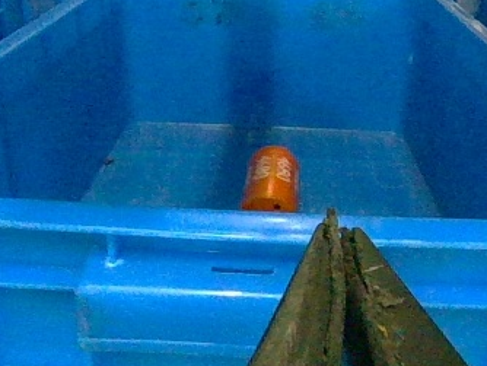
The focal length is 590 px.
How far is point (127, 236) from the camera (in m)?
0.18
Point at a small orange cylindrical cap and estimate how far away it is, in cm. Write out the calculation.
Pixel: (270, 178)
Edges: (247, 179), (298, 179)
Size in the image = 298 - 247 = 51 px
Real size ≈ 4.0 cm
Distance = focal length · real size / size in the image = 590 · 4.0 / 51 = 46.3 cm
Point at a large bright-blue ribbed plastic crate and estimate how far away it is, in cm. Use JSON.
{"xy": [228, 287], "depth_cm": 18.2}
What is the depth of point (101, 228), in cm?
17.8
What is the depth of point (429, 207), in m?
0.49
